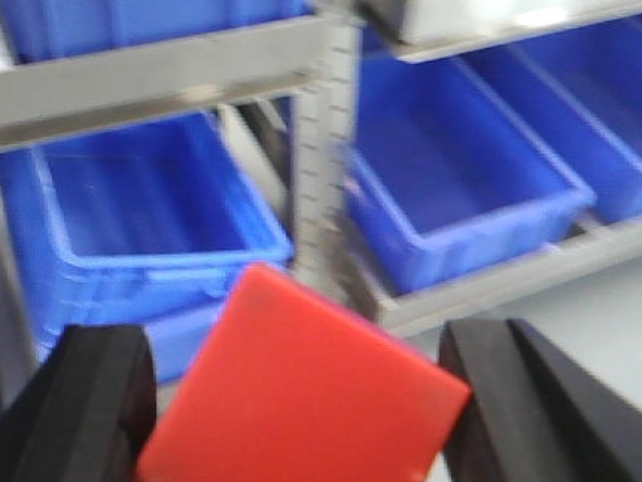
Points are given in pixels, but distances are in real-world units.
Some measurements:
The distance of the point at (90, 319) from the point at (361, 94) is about 0.79 meters.
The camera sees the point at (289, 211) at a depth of 1.22 meters.
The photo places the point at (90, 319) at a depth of 0.95 meters.
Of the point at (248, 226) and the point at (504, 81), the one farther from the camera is the point at (504, 81).
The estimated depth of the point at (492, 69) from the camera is 1.57 meters.
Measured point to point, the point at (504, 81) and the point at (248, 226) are 0.73 meters apart.
